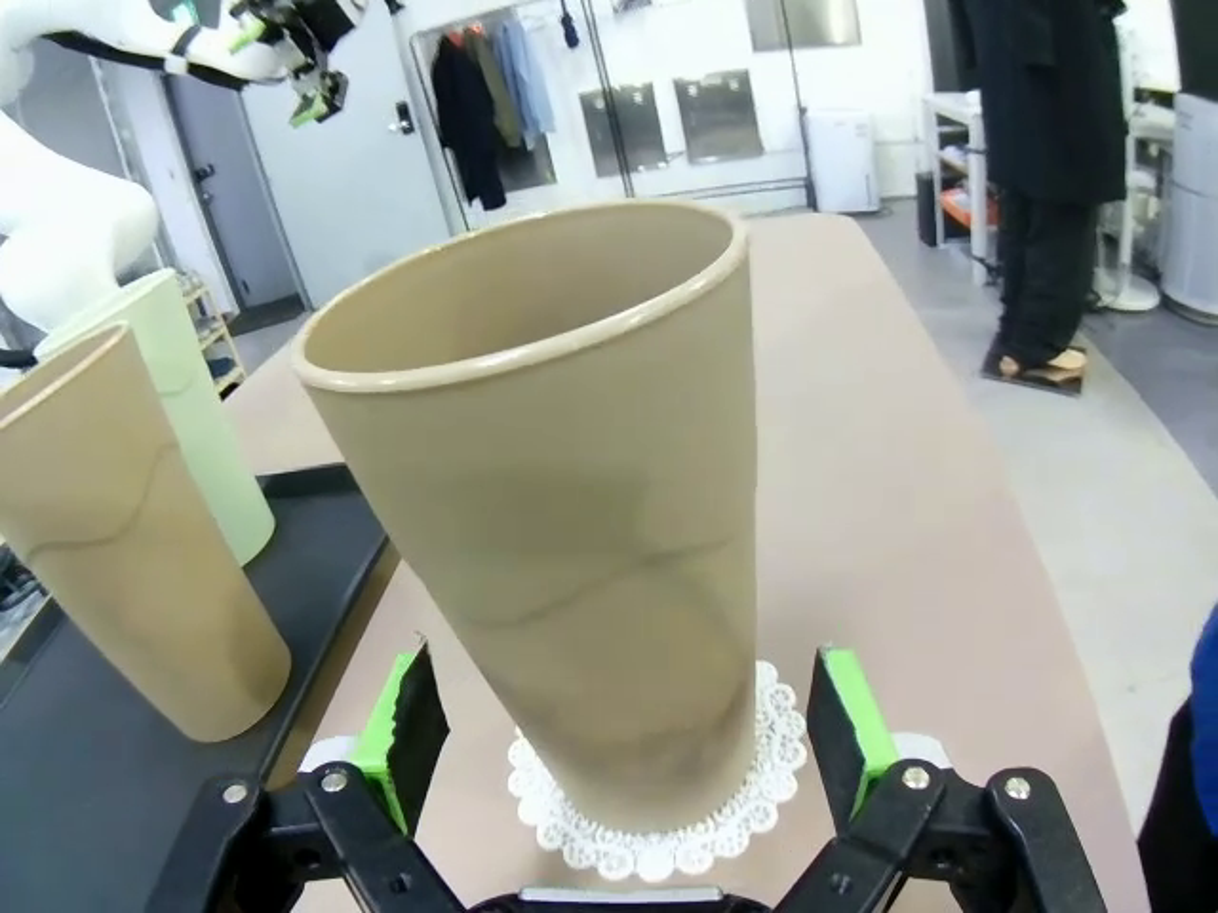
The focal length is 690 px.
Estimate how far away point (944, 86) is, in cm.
301.7
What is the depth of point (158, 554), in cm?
19.8
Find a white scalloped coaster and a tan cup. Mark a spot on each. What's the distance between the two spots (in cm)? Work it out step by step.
White scalloped coaster: pixel (657, 853), depth ≈ 17.9 cm
Tan cup: pixel (554, 516), depth ≈ 10.1 cm
Difference across the image ≈ 10.5 cm
Depth difference = 17.9 - 10.1 = 7.8 cm
Straight-line distance = √(difference across the image² + depth difference²) = √(10.5² + 7.8²) = 13.1 cm
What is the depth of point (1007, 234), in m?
1.689
